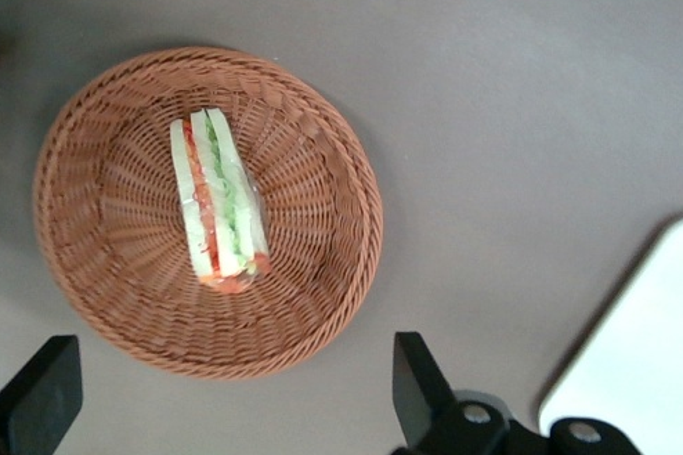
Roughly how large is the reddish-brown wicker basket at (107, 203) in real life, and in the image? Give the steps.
True size: about 28.9 cm
Edges: (85, 89), (333, 336)
Size in pixels = sqrt((333 - 85)^2 + (336 - 89)^2) = 350 px
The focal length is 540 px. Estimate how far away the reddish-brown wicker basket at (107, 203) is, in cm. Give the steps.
Distance = focal length * true size / size in pixels = 540 * 28.9 / 350 = 44.6 cm
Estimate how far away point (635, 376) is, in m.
0.505
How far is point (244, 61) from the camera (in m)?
0.403
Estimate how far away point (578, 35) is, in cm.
43.3
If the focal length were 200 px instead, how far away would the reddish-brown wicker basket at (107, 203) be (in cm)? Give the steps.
Distance = focal length * true size / size in pixels = 200 * 28.9 / 350 = 16.5 cm
